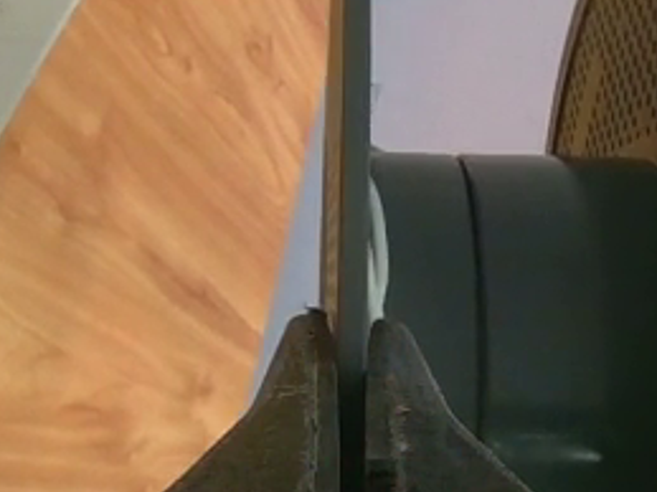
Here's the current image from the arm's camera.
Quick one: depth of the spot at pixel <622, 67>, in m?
0.21 meters

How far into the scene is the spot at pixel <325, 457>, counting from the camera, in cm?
10 centimeters

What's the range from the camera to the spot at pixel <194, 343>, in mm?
712 millimeters

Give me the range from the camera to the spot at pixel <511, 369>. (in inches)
7 inches

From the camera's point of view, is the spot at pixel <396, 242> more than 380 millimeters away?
No

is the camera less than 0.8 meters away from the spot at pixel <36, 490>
Yes

